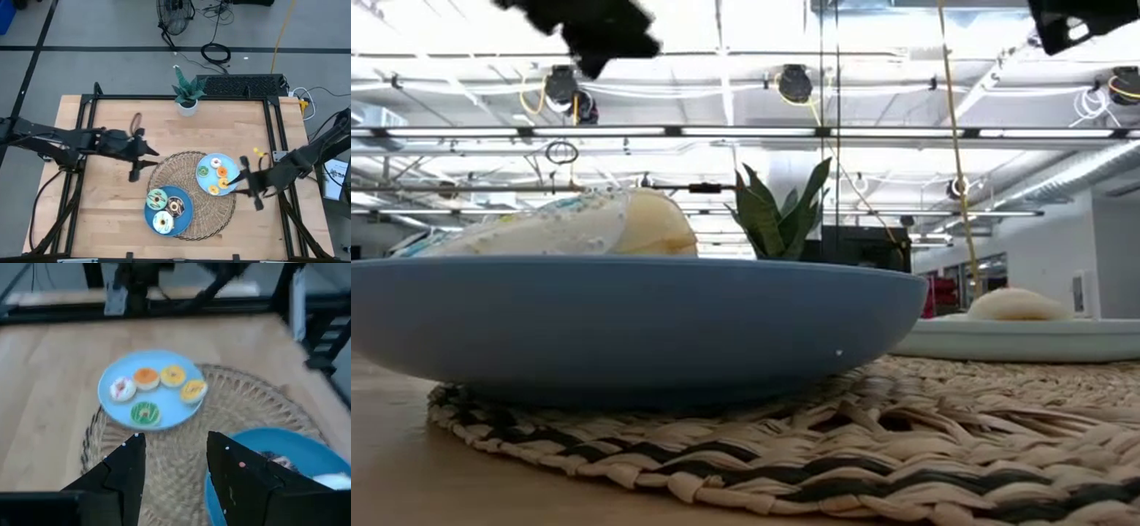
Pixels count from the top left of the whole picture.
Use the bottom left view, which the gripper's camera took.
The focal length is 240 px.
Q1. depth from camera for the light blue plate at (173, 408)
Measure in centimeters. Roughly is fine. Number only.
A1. 40

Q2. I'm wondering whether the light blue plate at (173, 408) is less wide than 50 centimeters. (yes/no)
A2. Yes.

